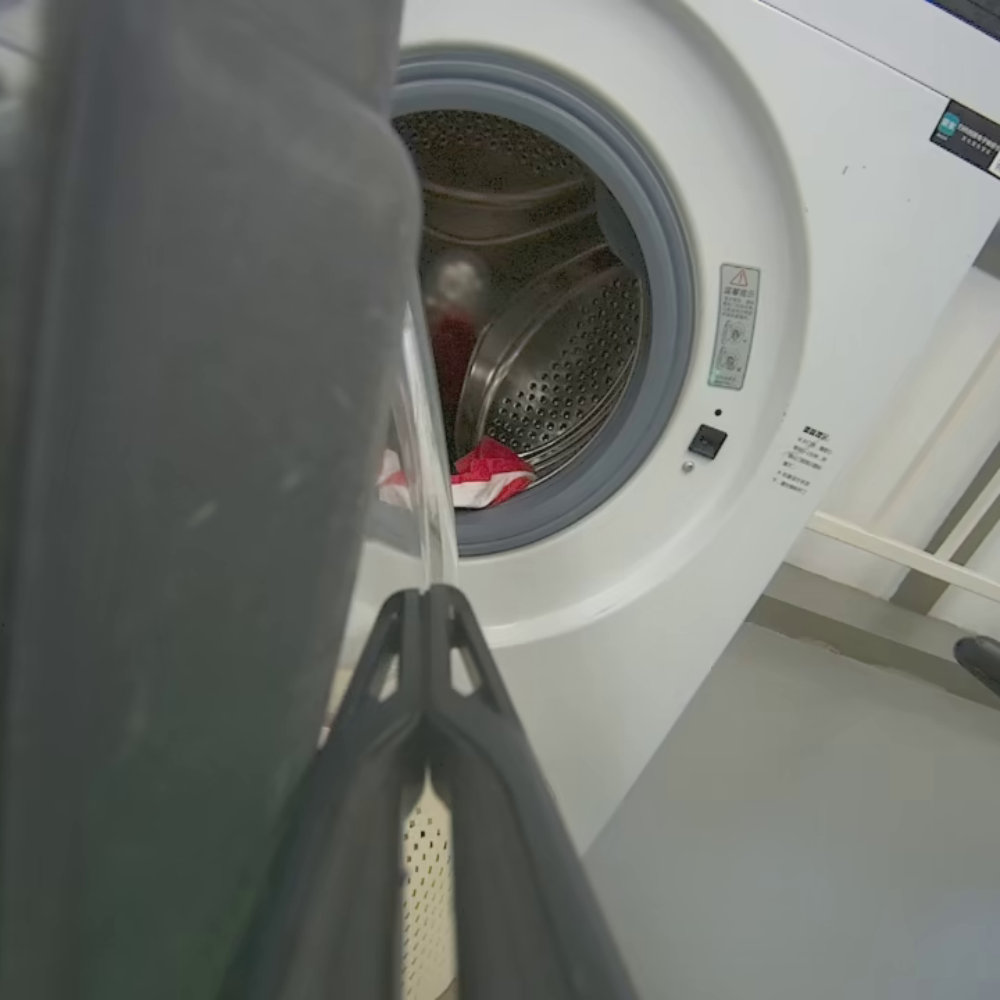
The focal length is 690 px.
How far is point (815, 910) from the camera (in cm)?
71.8
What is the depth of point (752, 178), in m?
0.40
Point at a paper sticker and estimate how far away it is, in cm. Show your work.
Location: (738, 300)
Edge pixels: (727, 387), (741, 266)
Apparent span = sqrt((741 - 727)^2 + (387 - 266)^2) = 122 px
Actual span ≈ 7.8 cm
Distance = focal length * actual span / apparent span = 690 * 7.8 / 122 = 44.1 cm
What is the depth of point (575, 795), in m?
0.59
